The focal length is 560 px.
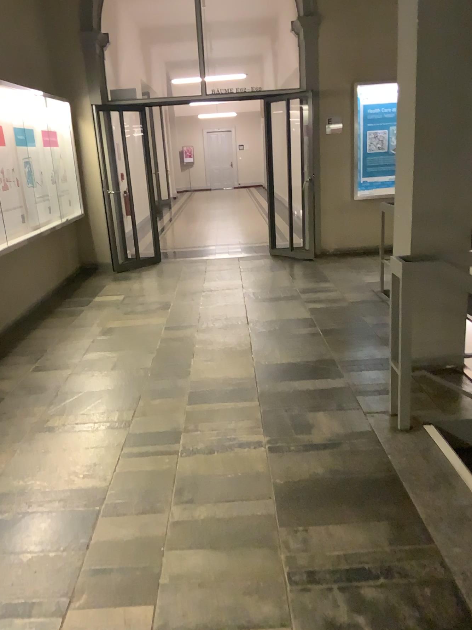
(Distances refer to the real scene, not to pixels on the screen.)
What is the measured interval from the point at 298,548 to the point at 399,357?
48.7 inches

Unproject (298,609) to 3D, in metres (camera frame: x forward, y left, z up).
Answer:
(1.87, -0.21, -0.97)

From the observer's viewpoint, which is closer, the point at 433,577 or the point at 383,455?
the point at 433,577

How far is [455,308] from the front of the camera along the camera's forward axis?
366 centimetres

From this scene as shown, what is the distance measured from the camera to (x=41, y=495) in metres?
2.57

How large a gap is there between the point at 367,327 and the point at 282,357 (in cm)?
94

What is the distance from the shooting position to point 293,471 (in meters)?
2.66

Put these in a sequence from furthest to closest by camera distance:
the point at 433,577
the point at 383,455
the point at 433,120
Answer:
the point at 433,120
the point at 383,455
the point at 433,577

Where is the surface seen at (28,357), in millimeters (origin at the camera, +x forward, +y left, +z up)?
(4366, 1614, -326)

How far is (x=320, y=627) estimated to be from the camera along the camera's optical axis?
1791 millimetres

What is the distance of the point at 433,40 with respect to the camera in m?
3.22

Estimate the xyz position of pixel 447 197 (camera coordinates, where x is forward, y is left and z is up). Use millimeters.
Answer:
(3449, -1289, 715)

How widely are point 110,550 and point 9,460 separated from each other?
0.99 meters

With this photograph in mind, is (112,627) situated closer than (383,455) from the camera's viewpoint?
Yes

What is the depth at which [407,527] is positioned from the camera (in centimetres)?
224

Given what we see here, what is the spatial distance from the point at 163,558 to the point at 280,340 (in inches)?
97.2

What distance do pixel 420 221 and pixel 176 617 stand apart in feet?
8.74

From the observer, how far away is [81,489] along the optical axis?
2598 millimetres

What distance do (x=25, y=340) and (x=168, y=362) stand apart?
144 centimetres

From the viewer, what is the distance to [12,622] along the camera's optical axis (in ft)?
6.11

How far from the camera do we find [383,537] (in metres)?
2.18

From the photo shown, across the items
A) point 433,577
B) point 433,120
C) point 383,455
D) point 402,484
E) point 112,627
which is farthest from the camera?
point 433,120
